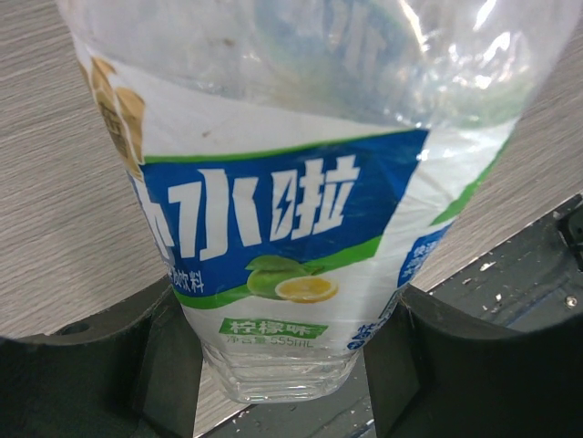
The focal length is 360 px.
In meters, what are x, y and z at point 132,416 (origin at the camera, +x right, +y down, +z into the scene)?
(-0.033, 0.040, 0.073)

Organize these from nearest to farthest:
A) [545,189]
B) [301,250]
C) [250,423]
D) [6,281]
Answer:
[301,250]
[6,281]
[250,423]
[545,189]

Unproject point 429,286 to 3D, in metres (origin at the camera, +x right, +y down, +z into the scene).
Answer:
(0.110, 0.053, 0.285)

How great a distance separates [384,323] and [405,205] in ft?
0.17

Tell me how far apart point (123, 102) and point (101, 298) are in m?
0.20

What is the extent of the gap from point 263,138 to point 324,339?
0.06 m

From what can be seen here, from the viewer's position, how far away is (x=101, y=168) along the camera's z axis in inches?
9.07

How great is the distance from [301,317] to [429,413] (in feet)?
0.11

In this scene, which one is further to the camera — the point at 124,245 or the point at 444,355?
the point at 124,245

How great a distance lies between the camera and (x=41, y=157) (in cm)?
22.2

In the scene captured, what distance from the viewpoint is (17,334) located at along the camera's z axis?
0.688 ft

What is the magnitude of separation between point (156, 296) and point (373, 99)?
0.254 feet

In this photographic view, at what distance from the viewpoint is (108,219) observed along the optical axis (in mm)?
229

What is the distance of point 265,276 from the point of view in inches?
2.95

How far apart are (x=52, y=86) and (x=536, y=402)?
282mm

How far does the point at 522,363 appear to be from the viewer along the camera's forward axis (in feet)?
0.14

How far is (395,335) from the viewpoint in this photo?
3.58 inches

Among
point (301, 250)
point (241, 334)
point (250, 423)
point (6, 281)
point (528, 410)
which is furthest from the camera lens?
point (250, 423)

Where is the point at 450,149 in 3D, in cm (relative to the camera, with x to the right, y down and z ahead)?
(2.4, -1.1, 5.5)

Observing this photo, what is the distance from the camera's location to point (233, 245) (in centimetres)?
6.9

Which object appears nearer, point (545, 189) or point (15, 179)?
point (15, 179)

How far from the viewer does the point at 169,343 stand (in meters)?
0.09

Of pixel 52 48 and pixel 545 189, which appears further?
pixel 545 189
